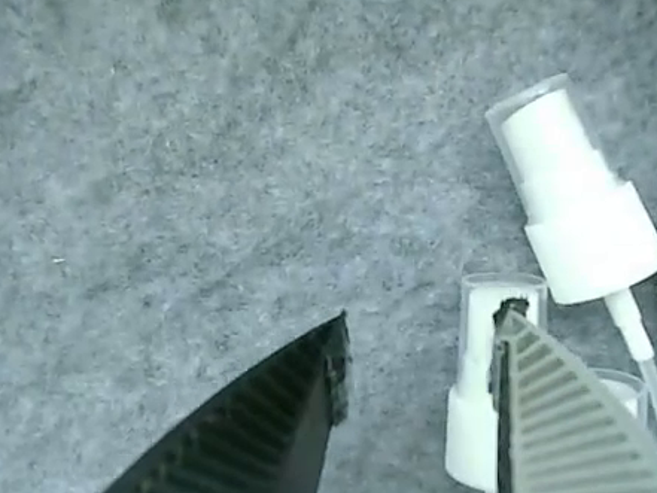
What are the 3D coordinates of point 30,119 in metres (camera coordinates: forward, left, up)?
(0.157, 0.068, 0.029)

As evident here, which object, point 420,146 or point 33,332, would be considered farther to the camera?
point 33,332

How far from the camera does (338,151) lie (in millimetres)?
146

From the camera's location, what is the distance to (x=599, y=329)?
0.144 m

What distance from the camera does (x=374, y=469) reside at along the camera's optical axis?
159mm

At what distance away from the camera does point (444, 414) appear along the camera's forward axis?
15.4 cm

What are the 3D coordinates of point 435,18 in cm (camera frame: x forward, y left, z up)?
(13.8, -2.2, 4.7)

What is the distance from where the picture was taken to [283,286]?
15.4 centimetres

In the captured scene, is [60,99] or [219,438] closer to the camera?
[219,438]

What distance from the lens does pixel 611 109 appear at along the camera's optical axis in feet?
0.443

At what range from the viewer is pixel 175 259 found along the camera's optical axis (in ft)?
0.518

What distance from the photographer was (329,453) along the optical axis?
16.0 cm

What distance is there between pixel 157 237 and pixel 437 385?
7.3 cm

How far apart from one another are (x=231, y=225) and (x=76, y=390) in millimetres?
58

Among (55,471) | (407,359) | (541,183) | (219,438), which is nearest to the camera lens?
(219,438)

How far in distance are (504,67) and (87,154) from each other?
0.094m

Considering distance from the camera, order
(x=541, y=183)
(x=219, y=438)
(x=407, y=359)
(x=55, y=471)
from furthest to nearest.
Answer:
(x=55, y=471) > (x=407, y=359) > (x=541, y=183) > (x=219, y=438)

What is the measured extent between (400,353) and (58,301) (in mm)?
82

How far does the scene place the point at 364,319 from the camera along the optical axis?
15.3cm

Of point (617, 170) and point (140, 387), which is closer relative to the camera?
point (617, 170)

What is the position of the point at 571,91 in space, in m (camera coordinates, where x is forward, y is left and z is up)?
(0.134, -0.049, 0.031)

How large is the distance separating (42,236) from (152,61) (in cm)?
4.9

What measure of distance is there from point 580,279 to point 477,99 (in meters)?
0.043
